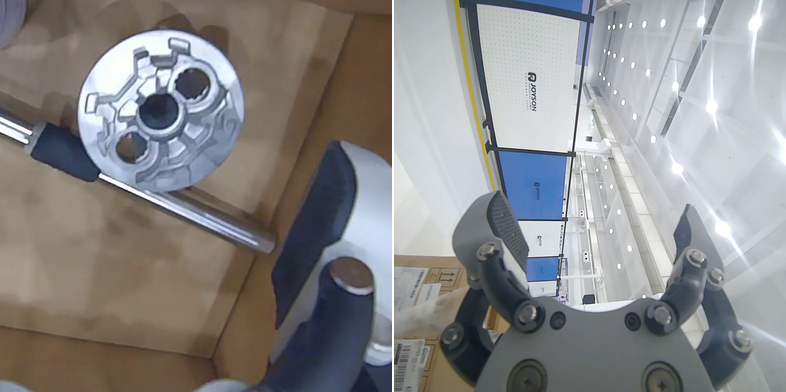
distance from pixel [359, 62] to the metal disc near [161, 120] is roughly 10 centimeters
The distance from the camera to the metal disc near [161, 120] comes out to 14 centimeters.
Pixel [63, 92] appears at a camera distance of 18 centimeters.
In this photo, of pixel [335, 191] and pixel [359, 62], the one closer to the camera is pixel [335, 191].
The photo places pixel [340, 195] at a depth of 9 centimeters.
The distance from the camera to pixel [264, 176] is 22 centimeters.
